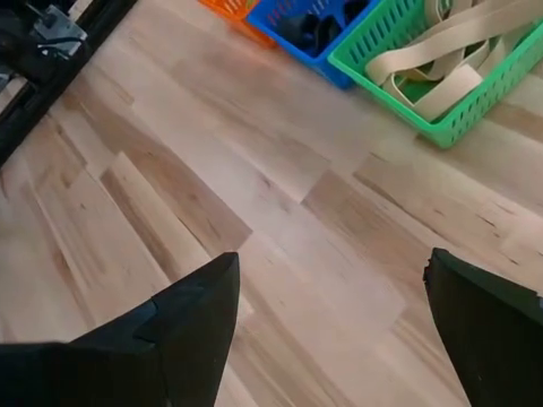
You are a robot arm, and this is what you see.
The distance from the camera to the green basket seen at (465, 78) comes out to 208 millimeters.
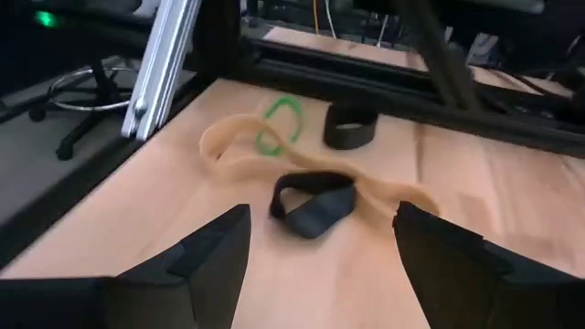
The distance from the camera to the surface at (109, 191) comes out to 170 millimeters.
